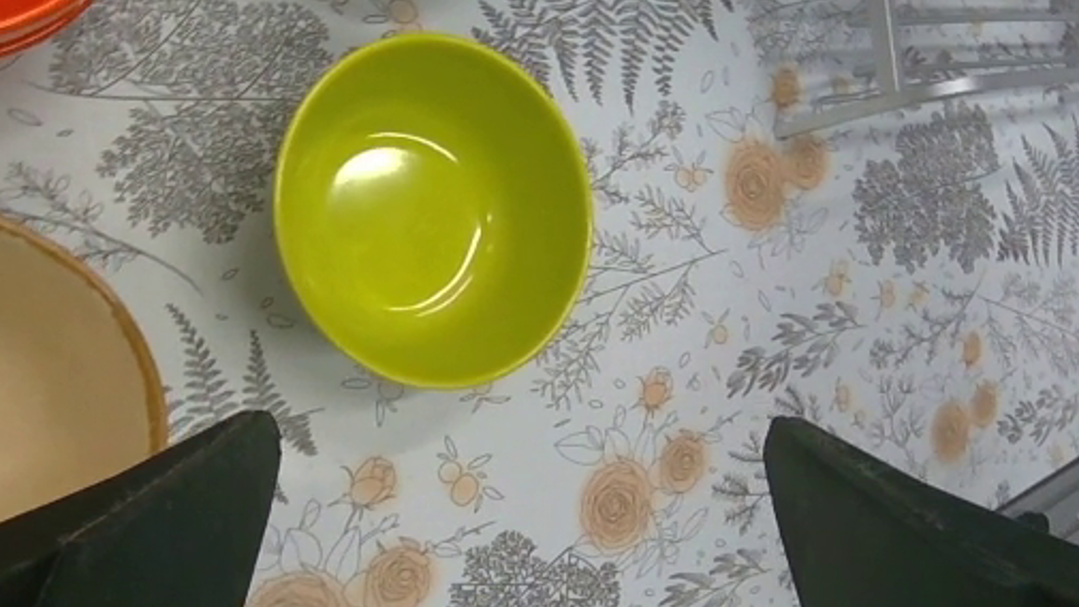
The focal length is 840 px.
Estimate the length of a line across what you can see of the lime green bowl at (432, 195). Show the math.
Real size: about 11.1 cm
Opposite edges: (433, 35), (433, 385)
Size in pixels = 385 - 35 = 350 px
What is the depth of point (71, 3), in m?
0.184
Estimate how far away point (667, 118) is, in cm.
38.4
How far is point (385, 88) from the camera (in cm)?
28.1
